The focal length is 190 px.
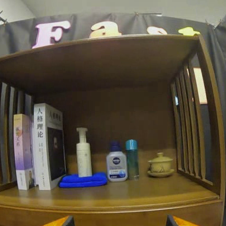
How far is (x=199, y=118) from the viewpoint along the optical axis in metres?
0.445

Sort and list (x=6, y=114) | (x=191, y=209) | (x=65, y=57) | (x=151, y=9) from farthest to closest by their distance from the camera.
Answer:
(x=151, y=9), (x=6, y=114), (x=65, y=57), (x=191, y=209)

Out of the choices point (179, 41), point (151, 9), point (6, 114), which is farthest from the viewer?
point (151, 9)

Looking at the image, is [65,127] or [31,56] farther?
[65,127]

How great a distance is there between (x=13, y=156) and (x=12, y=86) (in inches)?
10.46

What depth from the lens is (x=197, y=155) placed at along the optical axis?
465mm

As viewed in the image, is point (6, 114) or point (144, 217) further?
point (6, 114)

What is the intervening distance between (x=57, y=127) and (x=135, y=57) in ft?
1.147

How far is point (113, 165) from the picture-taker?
1.882 ft

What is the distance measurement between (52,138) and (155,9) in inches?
109.82

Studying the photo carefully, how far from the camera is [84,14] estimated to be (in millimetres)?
1697

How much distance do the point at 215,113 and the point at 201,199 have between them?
0.632ft

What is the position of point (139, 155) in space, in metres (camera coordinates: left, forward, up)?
(-0.094, 0.682, -0.173)

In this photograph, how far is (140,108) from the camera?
0.725 meters

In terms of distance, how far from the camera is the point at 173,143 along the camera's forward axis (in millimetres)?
683

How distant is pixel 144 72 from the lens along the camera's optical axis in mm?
600

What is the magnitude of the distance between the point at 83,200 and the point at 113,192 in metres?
0.091

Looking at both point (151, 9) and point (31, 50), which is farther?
point (151, 9)

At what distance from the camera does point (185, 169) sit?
55.9cm

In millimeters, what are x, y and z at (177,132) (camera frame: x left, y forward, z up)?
(-232, 668, -76)

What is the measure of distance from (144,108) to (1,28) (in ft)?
5.020

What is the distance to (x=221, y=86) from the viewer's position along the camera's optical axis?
4.278 ft

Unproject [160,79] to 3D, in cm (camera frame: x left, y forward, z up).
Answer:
(-16.8, 67.2, 14.0)
